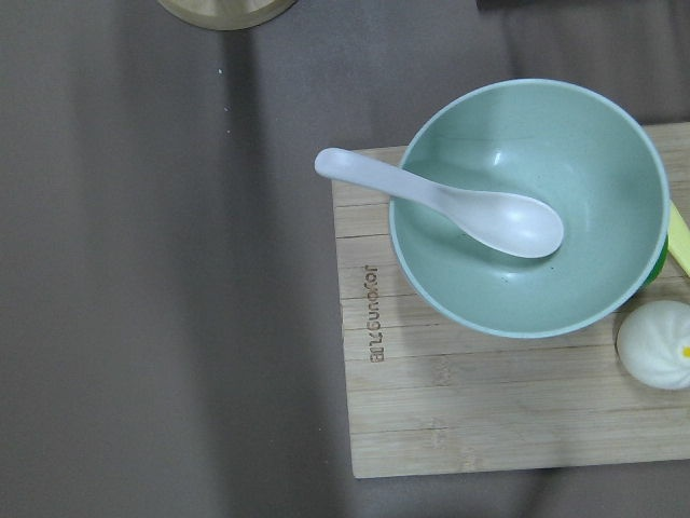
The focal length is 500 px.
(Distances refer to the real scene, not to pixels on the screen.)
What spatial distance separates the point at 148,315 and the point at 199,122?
0.154 meters

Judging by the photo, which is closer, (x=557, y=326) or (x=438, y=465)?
(x=557, y=326)

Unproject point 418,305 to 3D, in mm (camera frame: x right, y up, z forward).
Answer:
(53, -35, 363)

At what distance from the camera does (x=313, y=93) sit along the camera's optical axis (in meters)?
0.380

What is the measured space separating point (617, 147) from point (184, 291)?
0.303 m

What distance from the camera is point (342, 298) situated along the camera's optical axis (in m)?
0.366

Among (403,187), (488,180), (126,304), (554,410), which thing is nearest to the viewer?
(403,187)

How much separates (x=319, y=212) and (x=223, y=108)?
0.358 ft

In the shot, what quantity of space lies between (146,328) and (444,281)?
234 millimetres

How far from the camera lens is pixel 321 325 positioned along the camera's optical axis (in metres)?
0.375

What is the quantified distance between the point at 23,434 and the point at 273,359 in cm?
20.5

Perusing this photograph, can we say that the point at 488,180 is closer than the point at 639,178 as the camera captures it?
No

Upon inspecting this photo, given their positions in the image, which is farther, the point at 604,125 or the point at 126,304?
the point at 126,304

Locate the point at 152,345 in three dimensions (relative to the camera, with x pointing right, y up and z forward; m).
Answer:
(-0.148, -0.068, 0.381)

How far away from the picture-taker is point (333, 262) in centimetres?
37.6

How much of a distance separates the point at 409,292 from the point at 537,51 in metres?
0.205

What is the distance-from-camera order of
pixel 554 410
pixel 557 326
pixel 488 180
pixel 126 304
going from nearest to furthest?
pixel 557 326
pixel 488 180
pixel 554 410
pixel 126 304

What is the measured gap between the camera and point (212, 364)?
37.9 centimetres

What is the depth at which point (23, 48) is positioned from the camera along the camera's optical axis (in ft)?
1.290

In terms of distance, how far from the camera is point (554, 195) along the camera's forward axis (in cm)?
30.1

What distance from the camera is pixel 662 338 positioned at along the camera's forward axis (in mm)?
325

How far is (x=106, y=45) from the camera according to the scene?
1.278ft

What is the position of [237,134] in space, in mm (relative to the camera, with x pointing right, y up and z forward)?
(-83, 94, 382)
